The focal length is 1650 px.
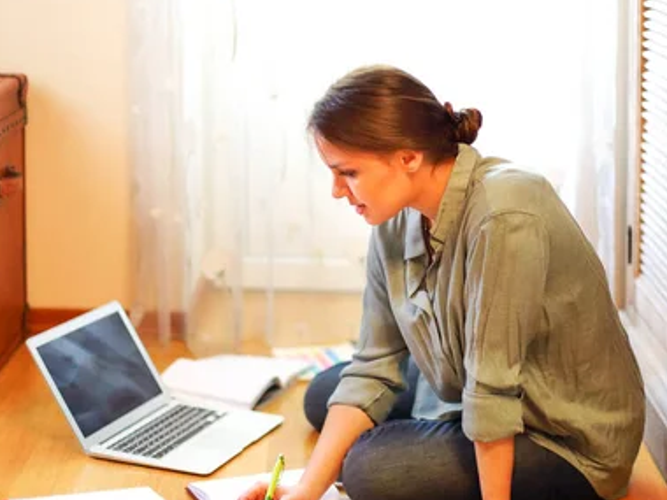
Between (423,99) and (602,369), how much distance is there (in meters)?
0.50

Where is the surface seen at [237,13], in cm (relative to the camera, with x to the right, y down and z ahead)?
(-19, -48, 335)

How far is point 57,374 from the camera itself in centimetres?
285

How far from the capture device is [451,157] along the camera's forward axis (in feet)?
7.88

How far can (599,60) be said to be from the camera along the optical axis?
10.9 feet

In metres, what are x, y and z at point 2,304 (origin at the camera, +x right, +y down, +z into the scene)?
(-0.66, 0.11, 3.31)

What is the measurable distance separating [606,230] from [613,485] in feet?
2.97

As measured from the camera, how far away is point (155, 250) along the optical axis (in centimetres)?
349

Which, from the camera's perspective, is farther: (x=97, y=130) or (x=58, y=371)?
(x=97, y=130)

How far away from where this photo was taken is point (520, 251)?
7.55ft

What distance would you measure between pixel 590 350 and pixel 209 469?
2.25 feet

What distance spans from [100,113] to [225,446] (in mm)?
941

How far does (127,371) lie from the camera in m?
3.01

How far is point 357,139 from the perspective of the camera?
230 centimetres

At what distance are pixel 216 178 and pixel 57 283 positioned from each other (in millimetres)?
423

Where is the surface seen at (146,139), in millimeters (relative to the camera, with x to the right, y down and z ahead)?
(-389, -230, 3443)

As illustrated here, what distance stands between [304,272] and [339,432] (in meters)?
1.05

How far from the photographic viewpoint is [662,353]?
284 cm

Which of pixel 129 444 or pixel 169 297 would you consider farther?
pixel 169 297

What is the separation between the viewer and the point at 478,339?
2.32 meters

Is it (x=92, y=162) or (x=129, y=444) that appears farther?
(x=92, y=162)
